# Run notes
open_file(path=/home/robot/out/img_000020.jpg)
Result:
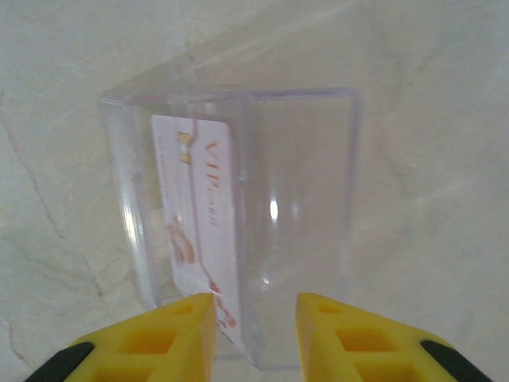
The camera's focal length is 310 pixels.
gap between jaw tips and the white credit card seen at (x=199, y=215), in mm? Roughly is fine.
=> 43
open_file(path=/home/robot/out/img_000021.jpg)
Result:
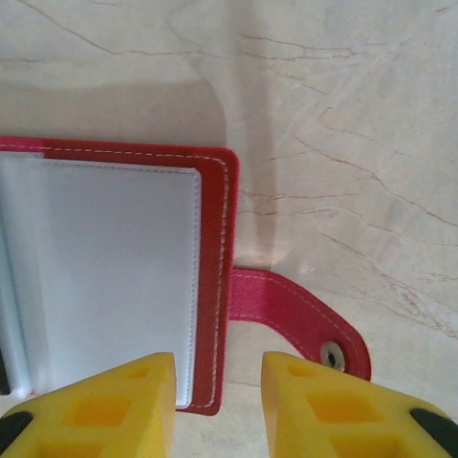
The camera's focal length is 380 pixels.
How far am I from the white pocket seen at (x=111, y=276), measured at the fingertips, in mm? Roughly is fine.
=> 51
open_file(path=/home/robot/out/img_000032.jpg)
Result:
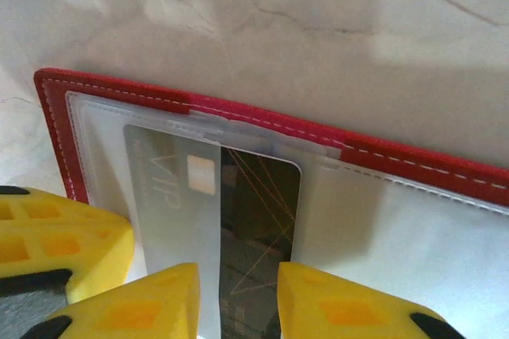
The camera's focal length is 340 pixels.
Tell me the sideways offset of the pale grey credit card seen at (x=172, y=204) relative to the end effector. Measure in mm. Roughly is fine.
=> left 20
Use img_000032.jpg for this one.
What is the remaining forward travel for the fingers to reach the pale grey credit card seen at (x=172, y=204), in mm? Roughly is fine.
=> 20
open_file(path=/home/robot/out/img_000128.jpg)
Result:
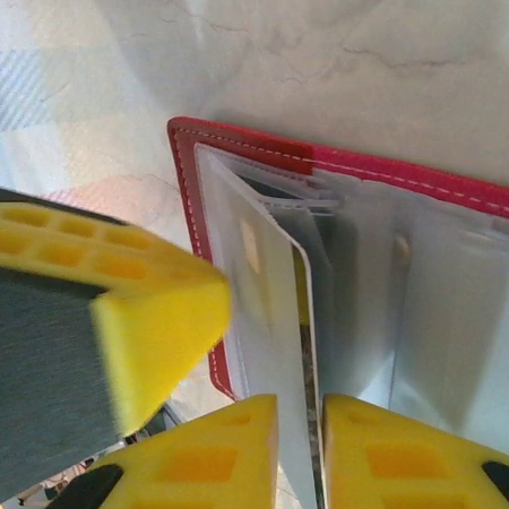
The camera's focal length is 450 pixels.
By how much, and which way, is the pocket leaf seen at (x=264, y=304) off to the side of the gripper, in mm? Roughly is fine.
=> left 8
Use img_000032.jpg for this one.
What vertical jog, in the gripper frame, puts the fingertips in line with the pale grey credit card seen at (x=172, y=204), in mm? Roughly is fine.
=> up 12
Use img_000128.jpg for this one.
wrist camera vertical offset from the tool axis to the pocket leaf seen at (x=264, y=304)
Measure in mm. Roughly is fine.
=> up 15
